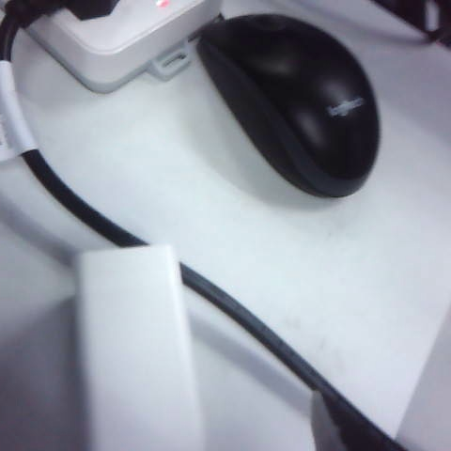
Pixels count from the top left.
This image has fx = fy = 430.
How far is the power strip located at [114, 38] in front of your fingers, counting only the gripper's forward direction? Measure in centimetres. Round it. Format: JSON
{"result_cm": 13}
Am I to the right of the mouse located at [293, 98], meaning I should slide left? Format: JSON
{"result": false}
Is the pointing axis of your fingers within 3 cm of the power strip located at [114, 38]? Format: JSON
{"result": false}
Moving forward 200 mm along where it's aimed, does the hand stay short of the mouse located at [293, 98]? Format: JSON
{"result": false}
